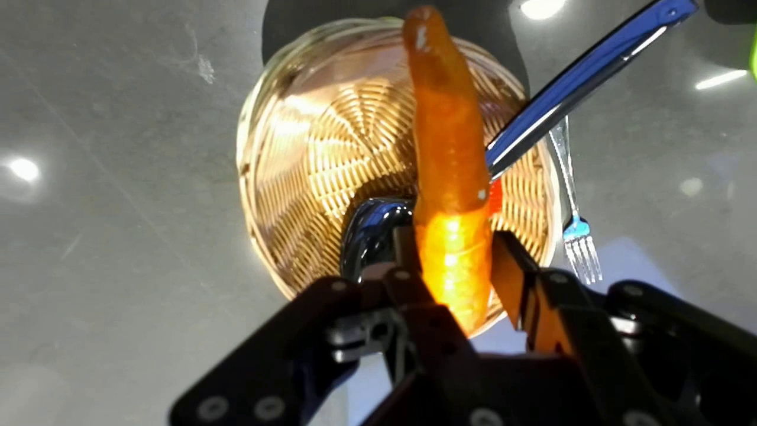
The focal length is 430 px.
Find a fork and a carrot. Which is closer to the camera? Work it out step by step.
Fork: pixel (576, 232), depth ≈ 40.8 cm
Carrot: pixel (450, 216), depth ≈ 15.0 cm
Comparison: 15.0 < 40.8
Closer: carrot
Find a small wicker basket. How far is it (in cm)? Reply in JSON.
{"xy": [324, 135], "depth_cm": 24.7}
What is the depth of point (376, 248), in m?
0.268
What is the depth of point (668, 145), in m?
0.366
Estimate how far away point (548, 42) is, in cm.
31.5
